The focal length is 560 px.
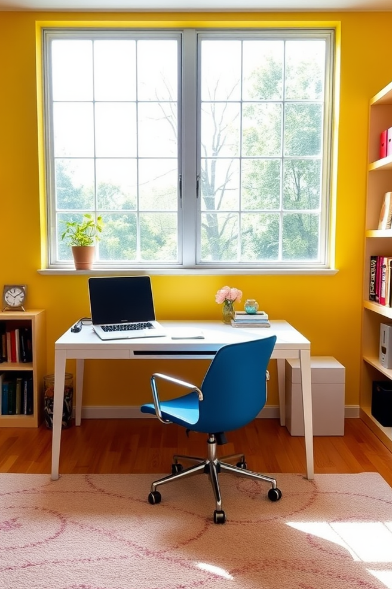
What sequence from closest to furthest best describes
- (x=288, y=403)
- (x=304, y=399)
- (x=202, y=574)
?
(x=202, y=574), (x=304, y=399), (x=288, y=403)

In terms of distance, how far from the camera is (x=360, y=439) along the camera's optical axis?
358 cm

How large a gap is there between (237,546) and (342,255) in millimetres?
2265

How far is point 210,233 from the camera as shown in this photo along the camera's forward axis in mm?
4025

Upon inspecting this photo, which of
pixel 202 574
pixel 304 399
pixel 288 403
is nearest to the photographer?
pixel 202 574

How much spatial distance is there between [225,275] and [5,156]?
1746mm

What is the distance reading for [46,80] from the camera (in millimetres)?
3956

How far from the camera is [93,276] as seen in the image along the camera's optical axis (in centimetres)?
391

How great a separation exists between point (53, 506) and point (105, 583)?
27.4 inches

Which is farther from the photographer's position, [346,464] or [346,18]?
[346,18]

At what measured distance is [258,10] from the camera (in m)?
3.77

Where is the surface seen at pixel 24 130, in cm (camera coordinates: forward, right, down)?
(388, -119, -114)

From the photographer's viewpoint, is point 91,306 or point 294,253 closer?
point 91,306

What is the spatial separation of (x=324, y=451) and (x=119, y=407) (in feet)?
4.85

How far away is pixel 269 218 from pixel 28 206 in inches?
67.3

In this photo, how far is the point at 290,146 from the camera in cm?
398

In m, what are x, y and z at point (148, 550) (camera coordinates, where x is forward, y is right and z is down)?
(2.28, -0.19, 1.05)

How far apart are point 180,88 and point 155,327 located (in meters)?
1.75

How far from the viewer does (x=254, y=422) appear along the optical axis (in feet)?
12.9

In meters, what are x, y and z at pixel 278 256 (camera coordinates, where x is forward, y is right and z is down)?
(4.05, 0.60, -0.28)

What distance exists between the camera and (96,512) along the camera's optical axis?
2601mm

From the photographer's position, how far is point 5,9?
3754mm
